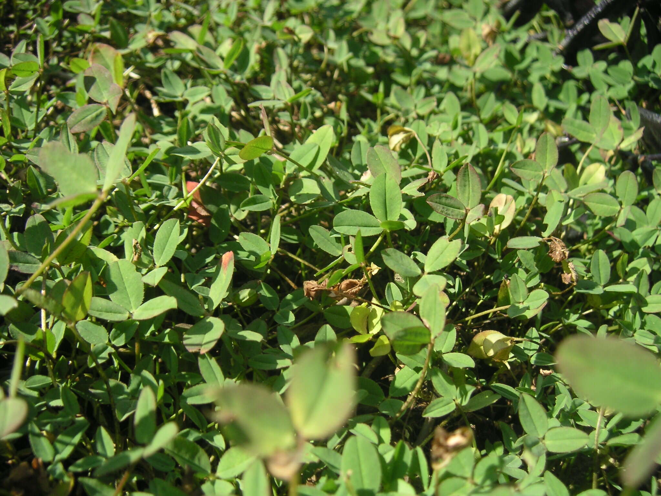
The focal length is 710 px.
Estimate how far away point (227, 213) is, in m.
0.244
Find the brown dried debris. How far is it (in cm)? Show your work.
Position in the image: (448, 445)
Opposite edges: (432, 460), (469, 427)
Apparent size = sqrt((469 - 432)^2 + (460 - 427)^2) = 50 px
Real size ≈ 1.2 cm
Depth = focal length * real size / apparent size = 710 * 1.2 / 50 = 17.0 cm
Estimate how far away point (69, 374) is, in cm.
21.2
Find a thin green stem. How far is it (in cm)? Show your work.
Position in the image: (104, 379)
Opposite edges: (71, 322), (122, 445)
Apparent size = sqrt((122 - 71)^2 + (445 - 322)^2) = 133 px
Real size ≈ 3.7 cm
Depth = focal length * real size / apparent size = 710 * 3.7 / 133 = 19.8 cm
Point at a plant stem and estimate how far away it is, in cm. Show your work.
Position in the image: (64, 242)
Opposite edges: (16, 295), (106, 191)
Apparent size = sqrt((106 - 16)^2 + (295 - 191)^2) = 138 px
Real size ≈ 3.6 cm
Depth = focal length * real size / apparent size = 710 * 3.6 / 138 = 18.5 cm
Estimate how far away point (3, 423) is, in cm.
16.5
